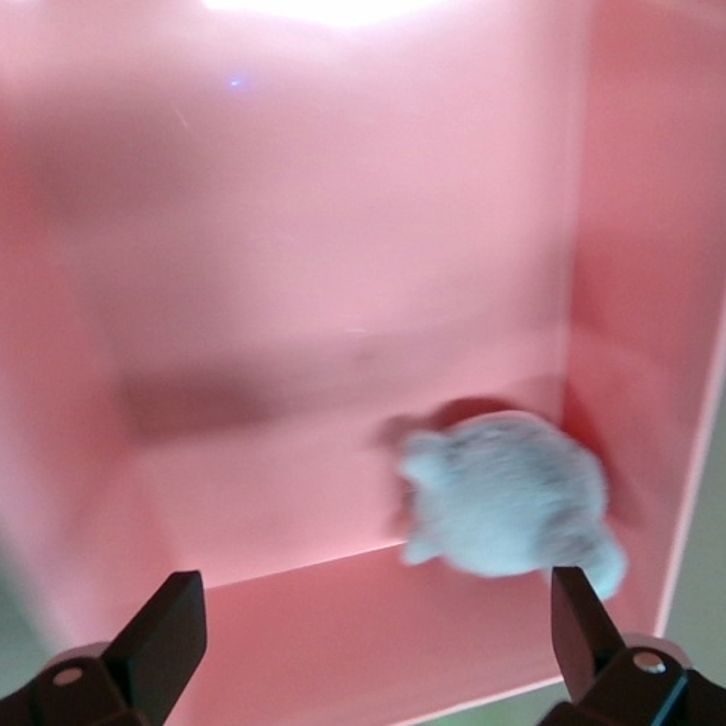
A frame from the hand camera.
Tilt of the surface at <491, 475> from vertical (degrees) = 40
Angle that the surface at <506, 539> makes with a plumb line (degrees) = 52
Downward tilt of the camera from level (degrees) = 60
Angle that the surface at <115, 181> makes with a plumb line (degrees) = 89
